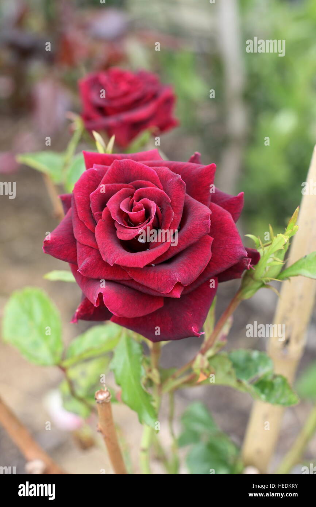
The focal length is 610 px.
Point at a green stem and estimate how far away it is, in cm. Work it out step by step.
Location: (204, 348)
Edge pixels: (167, 391), (241, 296)
Size in the image = √((241 - 167)² + (391 - 296)²) = 120 px
Physical size ≈ 6.4 cm
Distance = focal length × physical size / size in the image = 610 × 6.4 / 120 = 32.5 cm
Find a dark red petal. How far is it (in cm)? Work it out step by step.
Location: (175, 317)
Edge pixels: (116, 323), (212, 300)
Size in the image = √((212 - 116)² + (323 - 300)²) = 99 px
Physical size ≈ 4.4 cm
Distance = focal length × physical size / size in the image = 610 × 4.4 / 99 = 27.1 cm
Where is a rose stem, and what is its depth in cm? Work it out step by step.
Location: (157, 401)
Edge pixels: (144, 473), (158, 342)
Size in the image = √((158 - 144)² + (473 - 342)²) = 132 px
Physical size ≈ 7.8 cm
Distance = focal length × physical size / size in the image = 610 × 7.8 / 132 = 36.0 cm
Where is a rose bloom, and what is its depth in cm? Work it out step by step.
Location: (141, 263)
Edge pixels: (80, 177), (211, 301)
Size in the image = √((211 - 80)² + (301 - 177)²) = 180 px
Physical size ≈ 8.1 cm
Distance = focal length × physical size / size in the image = 610 × 8.1 / 180 = 27.4 cm
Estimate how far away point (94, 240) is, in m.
0.272
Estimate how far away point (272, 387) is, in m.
0.340
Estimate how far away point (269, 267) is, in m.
0.288
